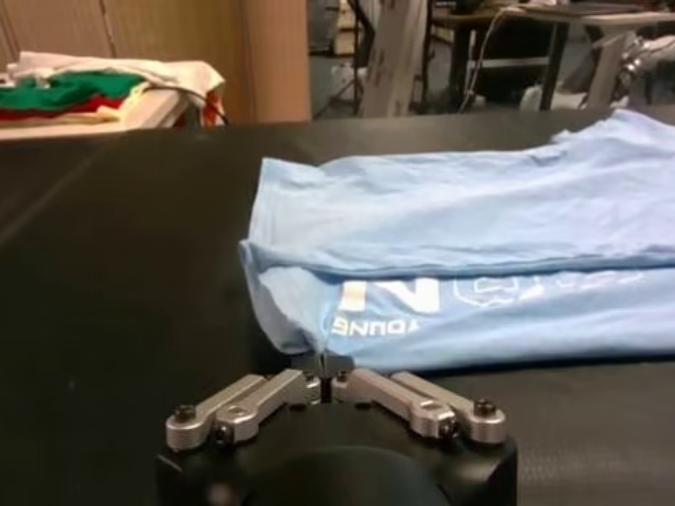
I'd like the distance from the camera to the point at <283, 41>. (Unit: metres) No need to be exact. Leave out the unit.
1.46

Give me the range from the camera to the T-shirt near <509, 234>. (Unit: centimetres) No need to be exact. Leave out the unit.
33

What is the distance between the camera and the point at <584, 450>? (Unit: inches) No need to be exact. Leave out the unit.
8

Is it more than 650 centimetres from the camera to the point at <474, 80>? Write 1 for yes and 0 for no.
0

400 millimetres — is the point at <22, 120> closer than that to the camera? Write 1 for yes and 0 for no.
0

